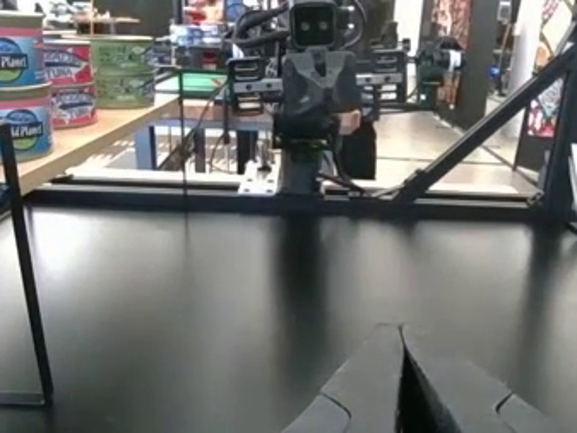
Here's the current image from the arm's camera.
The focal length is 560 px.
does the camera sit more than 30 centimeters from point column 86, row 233 Yes
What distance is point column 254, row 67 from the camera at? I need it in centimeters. 58.1 centimeters
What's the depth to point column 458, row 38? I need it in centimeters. 440.8 centimeters
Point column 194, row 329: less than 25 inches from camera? Yes
